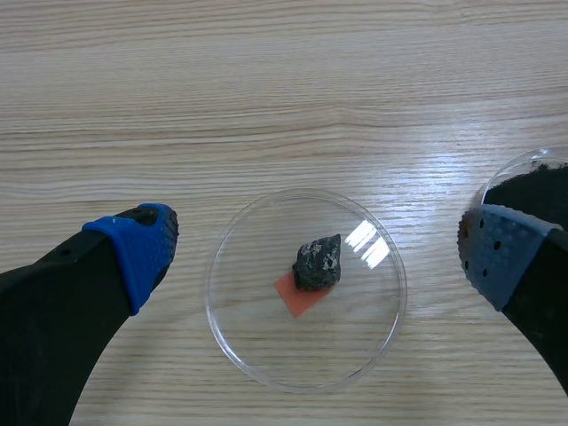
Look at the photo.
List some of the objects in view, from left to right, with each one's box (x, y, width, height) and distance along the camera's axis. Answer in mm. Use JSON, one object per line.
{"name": "clear petri dish", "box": [205, 189, 201, 204], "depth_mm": 161}
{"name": "red paper square", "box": [274, 272, 56, 45], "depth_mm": 167}
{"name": "black rock", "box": [293, 234, 48, 57], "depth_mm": 147}
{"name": "clear petri dish", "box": [472, 146, 96, 61], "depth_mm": 185}
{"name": "black powder", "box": [485, 165, 83, 65], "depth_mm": 177}

